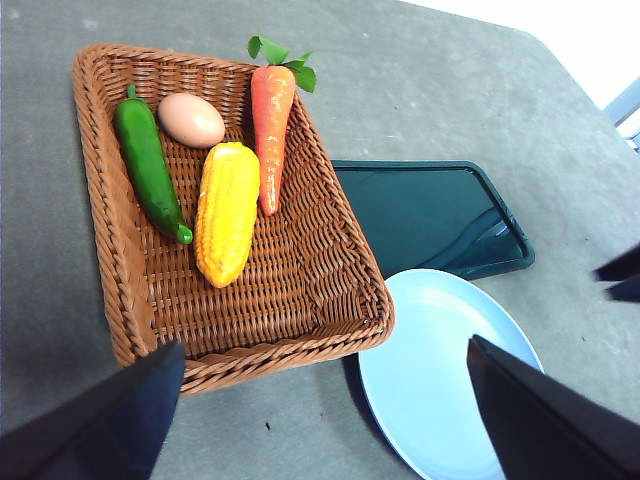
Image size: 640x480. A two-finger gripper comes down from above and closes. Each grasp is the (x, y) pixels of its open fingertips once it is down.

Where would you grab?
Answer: [[179, 212], [261, 233]]

